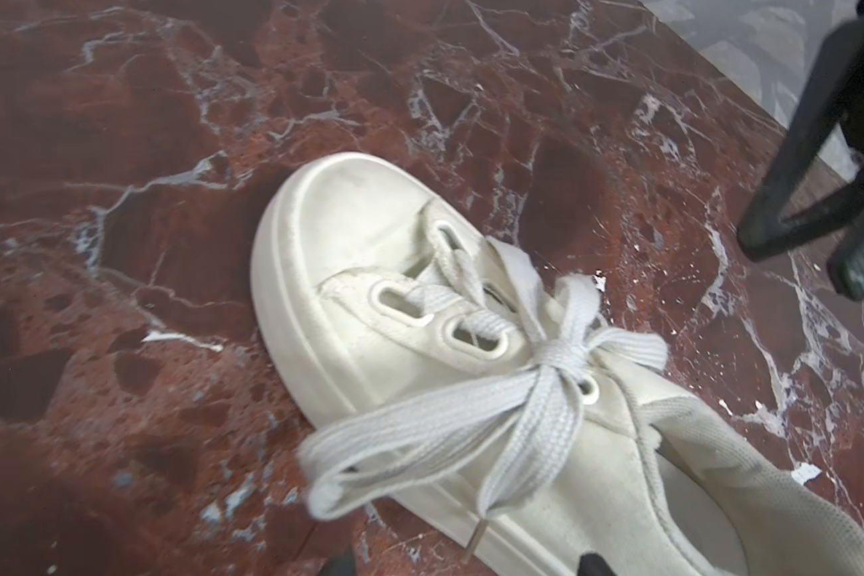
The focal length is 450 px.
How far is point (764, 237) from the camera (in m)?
0.163
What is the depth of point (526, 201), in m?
0.292
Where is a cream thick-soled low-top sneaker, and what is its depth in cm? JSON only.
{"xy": [493, 409], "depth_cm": 12.2}
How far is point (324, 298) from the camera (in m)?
0.159
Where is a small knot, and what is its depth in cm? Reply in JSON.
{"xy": [560, 353], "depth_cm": 13.9}
